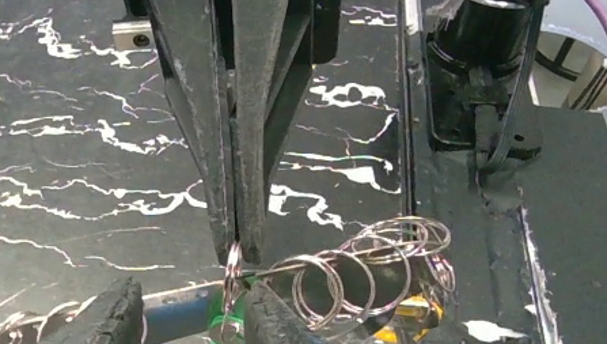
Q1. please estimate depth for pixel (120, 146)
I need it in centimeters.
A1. 39.2 cm

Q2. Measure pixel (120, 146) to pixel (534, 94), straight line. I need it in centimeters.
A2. 29.6 cm

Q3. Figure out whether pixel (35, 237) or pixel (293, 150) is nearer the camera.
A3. pixel (35, 237)

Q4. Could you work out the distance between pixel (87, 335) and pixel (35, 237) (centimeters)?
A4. 27.2 cm

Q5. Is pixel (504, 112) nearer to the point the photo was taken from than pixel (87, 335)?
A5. nope

